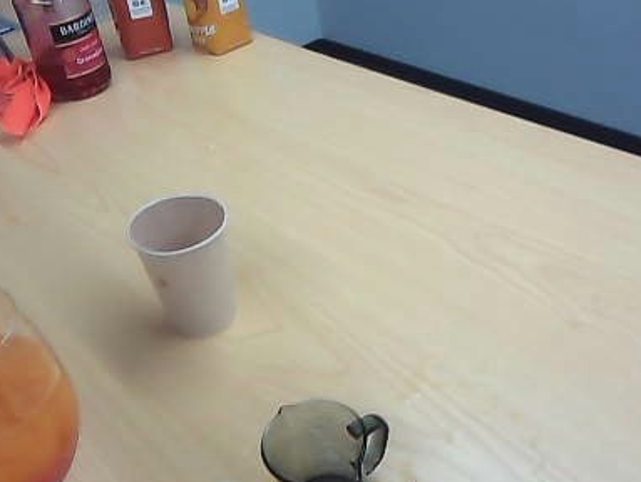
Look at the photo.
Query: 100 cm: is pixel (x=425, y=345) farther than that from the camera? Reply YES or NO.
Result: NO
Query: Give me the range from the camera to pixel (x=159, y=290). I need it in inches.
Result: 22.0 in
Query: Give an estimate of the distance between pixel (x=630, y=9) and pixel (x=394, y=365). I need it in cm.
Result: 161.4 cm
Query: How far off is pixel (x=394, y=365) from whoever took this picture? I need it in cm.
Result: 54.1 cm
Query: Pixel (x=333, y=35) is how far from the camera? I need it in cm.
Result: 281.4 cm
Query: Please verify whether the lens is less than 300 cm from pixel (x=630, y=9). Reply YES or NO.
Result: YES
